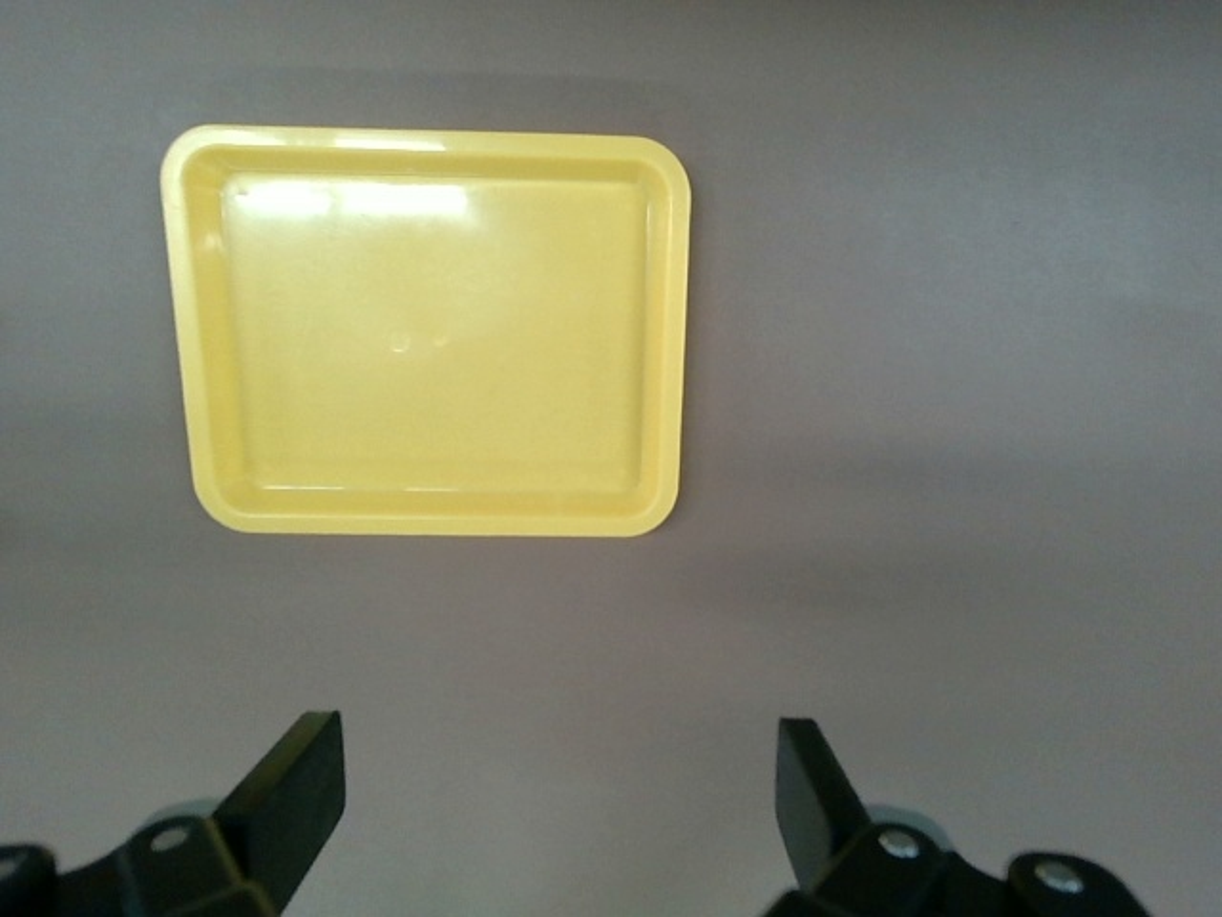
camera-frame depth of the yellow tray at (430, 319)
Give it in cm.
51.3
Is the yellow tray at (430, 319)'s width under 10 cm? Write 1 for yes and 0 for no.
0
